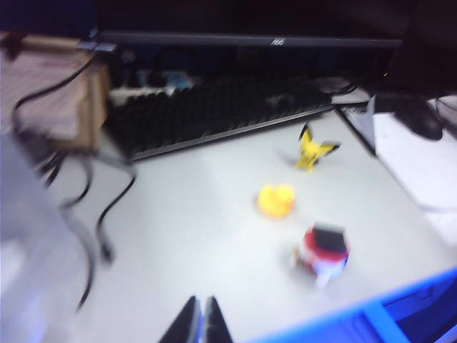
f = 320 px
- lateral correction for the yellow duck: right
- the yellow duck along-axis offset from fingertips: 30.0 centimeters
